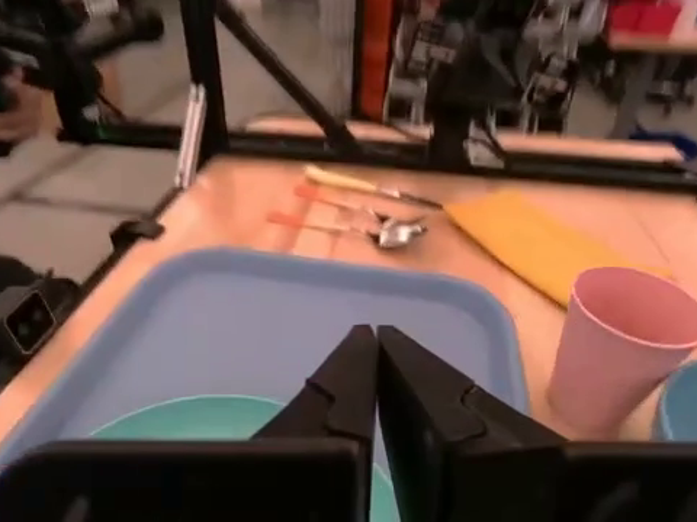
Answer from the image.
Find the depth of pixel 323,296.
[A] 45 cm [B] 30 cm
[A] 45 cm
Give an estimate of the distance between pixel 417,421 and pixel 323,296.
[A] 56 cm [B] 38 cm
[B] 38 cm
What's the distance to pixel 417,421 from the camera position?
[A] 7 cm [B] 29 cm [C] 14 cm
[A] 7 cm
